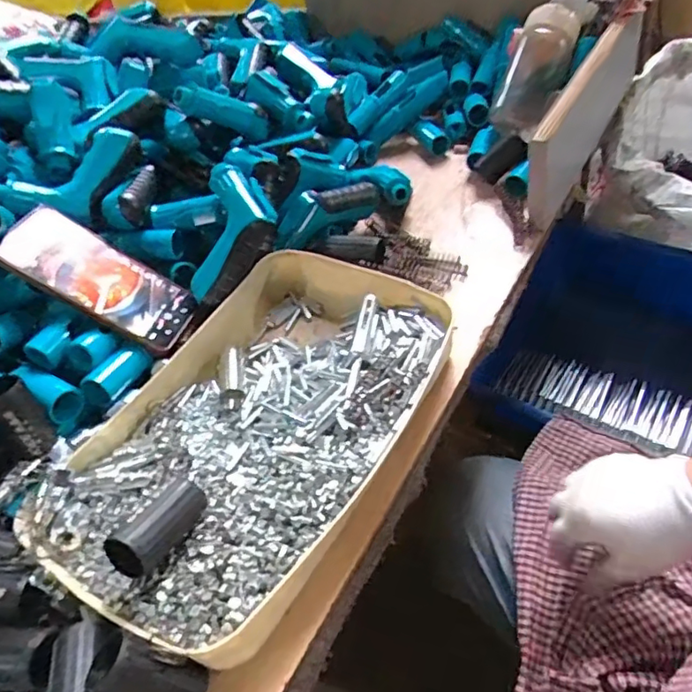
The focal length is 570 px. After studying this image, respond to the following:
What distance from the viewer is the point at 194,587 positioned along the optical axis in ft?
1.20

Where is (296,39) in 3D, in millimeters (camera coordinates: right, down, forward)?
(-82, -513, 938)

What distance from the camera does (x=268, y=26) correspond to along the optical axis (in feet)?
2.98

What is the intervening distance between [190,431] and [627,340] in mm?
567

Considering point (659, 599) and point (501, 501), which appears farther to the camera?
point (501, 501)

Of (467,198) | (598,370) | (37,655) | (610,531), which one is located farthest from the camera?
(598,370)

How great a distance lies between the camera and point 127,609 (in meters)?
0.37

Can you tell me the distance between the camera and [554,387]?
76.7 centimetres

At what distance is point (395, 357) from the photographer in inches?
18.86

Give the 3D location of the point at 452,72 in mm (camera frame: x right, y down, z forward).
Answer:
(163, -418, 844)

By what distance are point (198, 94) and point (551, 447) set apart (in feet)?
1.76

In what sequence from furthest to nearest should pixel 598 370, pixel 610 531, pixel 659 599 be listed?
pixel 598 370 → pixel 659 599 → pixel 610 531

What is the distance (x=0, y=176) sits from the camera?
1.794 feet

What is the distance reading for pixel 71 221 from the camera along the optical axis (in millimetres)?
530

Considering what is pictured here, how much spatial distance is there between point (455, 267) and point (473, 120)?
31.5cm

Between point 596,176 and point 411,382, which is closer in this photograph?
point 411,382

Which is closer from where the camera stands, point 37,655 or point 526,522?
point 37,655

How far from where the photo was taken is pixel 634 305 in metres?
0.72

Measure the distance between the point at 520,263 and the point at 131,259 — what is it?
0.38 metres

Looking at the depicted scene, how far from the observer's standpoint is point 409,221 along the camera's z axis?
663 millimetres

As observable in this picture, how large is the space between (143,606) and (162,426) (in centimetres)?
16.7

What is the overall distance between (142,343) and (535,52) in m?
0.55

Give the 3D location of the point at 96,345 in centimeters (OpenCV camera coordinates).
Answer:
(-21.4, -0.1, 50.5)
